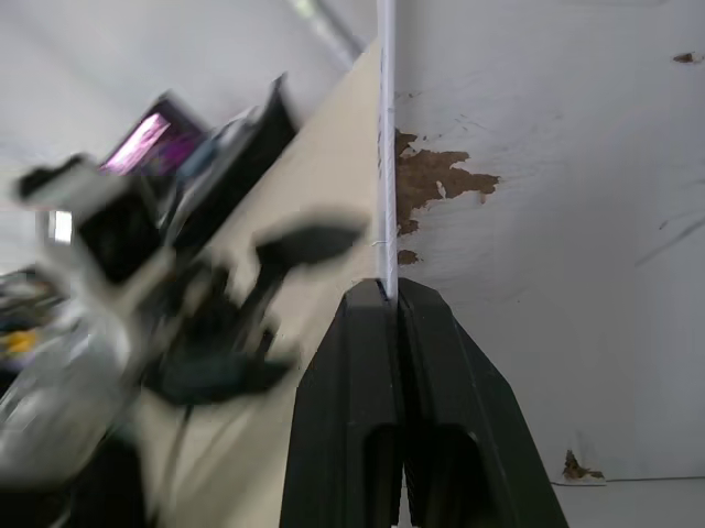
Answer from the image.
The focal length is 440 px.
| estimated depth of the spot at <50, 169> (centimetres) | 19 |
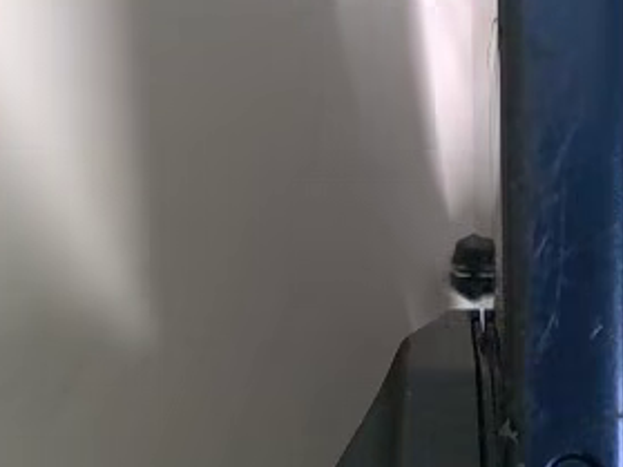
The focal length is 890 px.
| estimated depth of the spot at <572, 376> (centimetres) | 6 |
